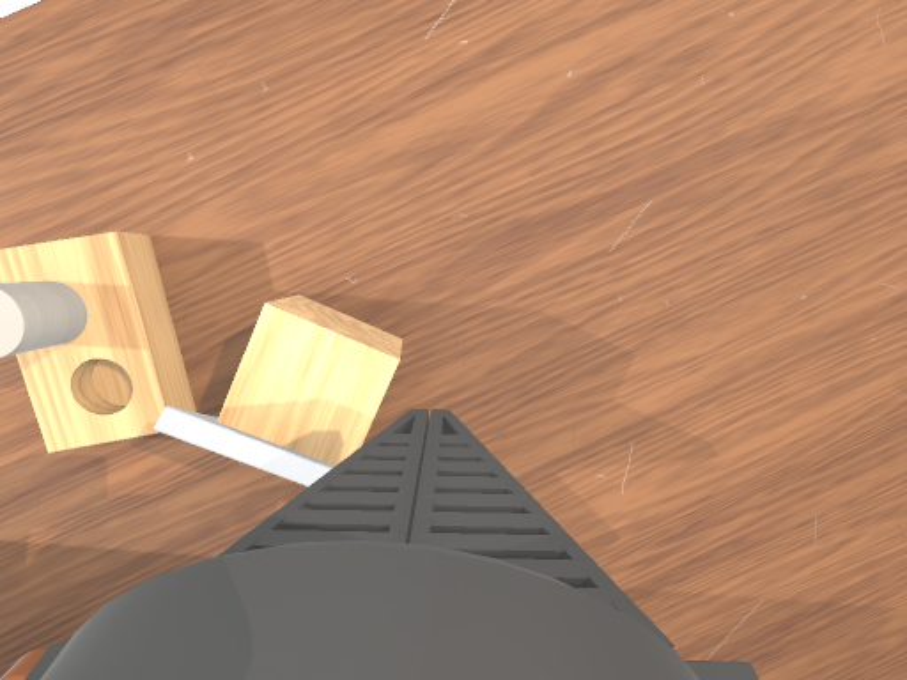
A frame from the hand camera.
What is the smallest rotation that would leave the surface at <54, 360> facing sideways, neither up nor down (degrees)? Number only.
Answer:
90
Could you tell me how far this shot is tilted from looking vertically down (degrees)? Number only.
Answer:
10
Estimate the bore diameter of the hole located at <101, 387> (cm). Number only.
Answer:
2.4
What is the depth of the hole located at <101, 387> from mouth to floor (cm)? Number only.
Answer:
1.3
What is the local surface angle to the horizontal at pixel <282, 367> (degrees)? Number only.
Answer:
0
